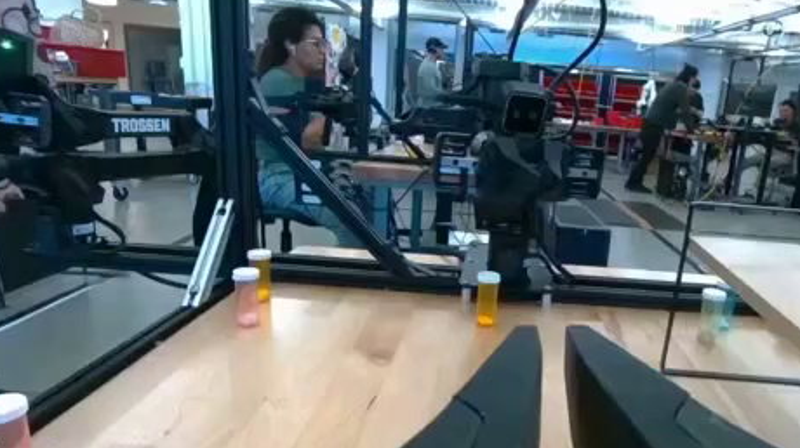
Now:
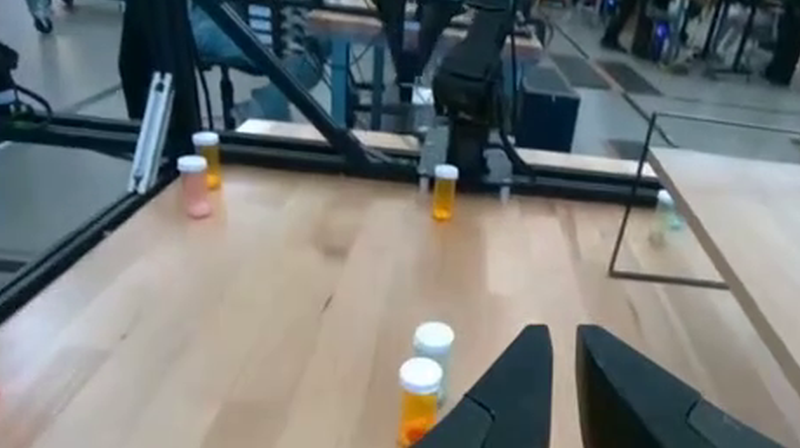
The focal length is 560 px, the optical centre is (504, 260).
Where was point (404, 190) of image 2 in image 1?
[447, 301]
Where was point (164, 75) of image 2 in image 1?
[226, 201]
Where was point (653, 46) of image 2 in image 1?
[676, 186]
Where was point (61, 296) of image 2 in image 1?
[110, 396]
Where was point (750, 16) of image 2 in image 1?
[767, 154]
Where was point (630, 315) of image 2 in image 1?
hidden
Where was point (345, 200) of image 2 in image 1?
[389, 311]
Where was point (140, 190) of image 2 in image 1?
[193, 304]
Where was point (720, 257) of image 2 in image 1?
[784, 318]
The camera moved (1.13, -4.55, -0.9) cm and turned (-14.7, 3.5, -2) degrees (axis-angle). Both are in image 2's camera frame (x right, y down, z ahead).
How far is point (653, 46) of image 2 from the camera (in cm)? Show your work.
Match in image 1: (676, 186)
Lens distortion: small
With the camera's turn undone = (676, 186) rotated by (14.7, -3.5, 2) degrees = (655, 40)
Disparity in y = 40 - 46 = -6 px, too small to triangulate
Depth: about 529.2 cm
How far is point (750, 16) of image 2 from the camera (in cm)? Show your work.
Match in image 1: (767, 154)
Lens distortion: small
With the camera's turn undone = (767, 154) rotated by (14.7, -3.5, 2) degrees = (752, 9)
Disparity in y = 9 - 16 = -7 px, too small to triangulate
Depth: about 491.4 cm
